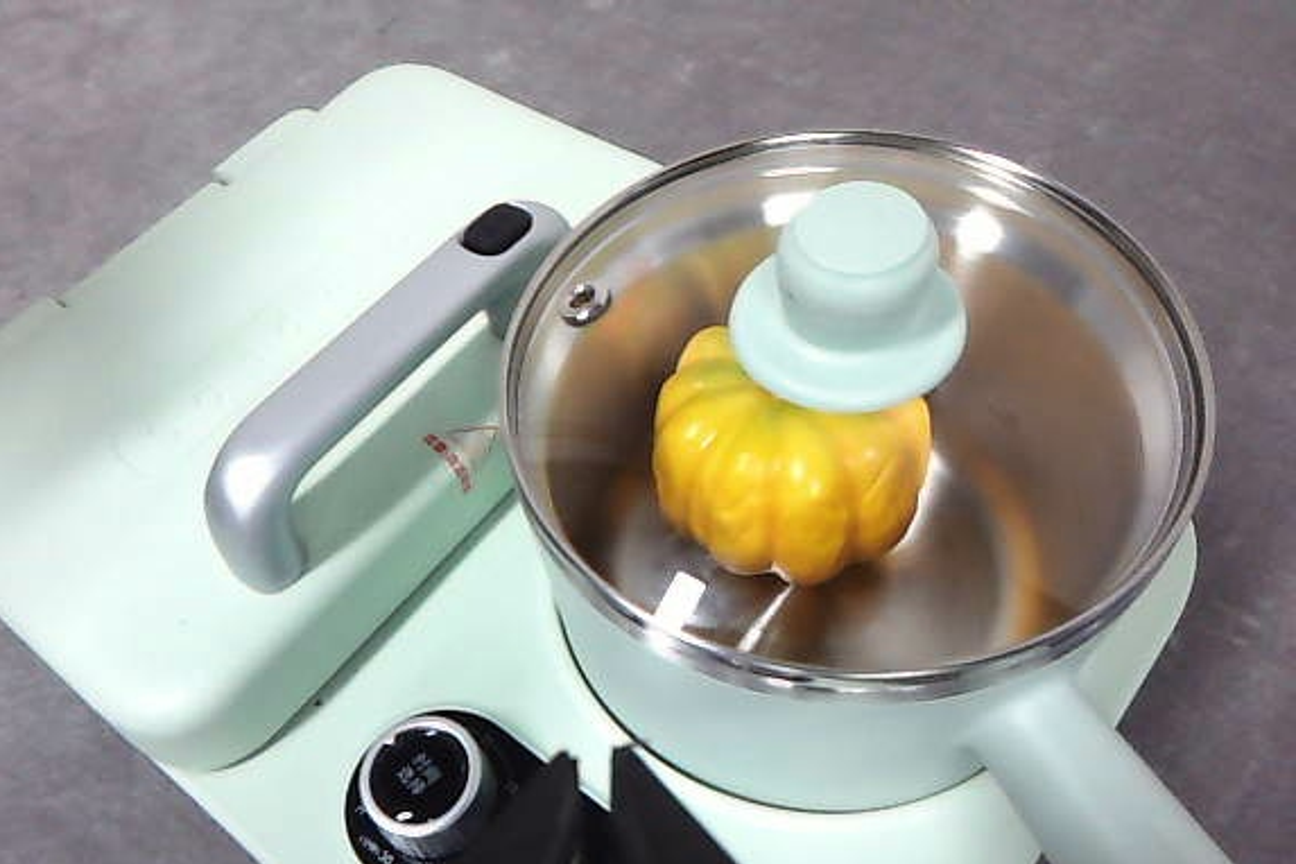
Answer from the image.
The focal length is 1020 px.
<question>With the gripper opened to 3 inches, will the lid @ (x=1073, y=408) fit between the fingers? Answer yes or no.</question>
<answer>no</answer>
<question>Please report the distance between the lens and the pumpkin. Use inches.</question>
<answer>10.7 inches from the camera.</answer>
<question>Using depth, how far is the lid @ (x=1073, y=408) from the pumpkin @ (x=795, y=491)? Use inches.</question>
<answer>I get 2.7 inches.</answer>
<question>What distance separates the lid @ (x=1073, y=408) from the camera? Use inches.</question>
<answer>I'd say 9.9 inches.</answer>
